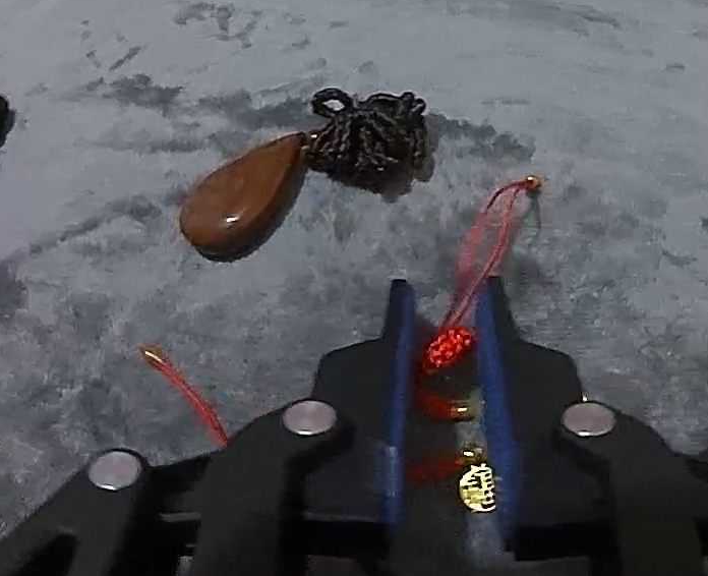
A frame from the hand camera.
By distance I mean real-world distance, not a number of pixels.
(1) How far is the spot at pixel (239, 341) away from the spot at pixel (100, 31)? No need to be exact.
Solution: Around 15 cm, point to point.
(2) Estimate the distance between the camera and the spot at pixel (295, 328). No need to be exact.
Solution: 15 cm from the camera.
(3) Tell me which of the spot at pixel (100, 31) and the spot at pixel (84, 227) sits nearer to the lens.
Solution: The spot at pixel (84, 227) is nearer.
